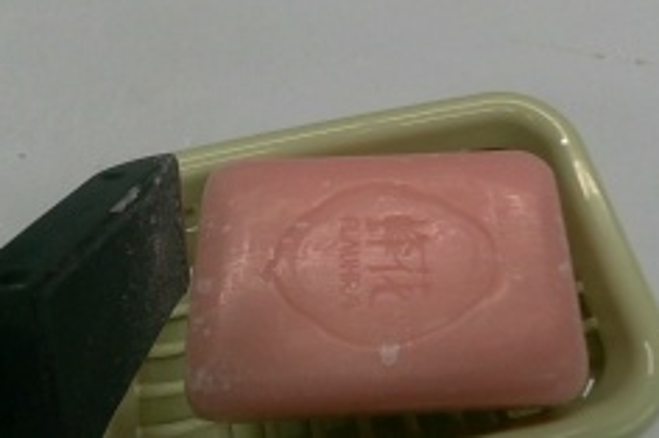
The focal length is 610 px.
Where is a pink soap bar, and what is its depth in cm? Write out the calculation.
Location: (383, 285)
Edges: (379, 158), (388, 412)
Size in the image = √((388 − 379)² + (412 − 158)²) = 254 px
Physical size ≈ 5.0 cm
Distance from the camera = focal length × physical size / size in the image = 610 × 5.0 / 254 = 12.0 cm
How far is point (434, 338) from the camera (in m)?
0.113
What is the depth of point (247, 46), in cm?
20.1
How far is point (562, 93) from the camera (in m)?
0.194
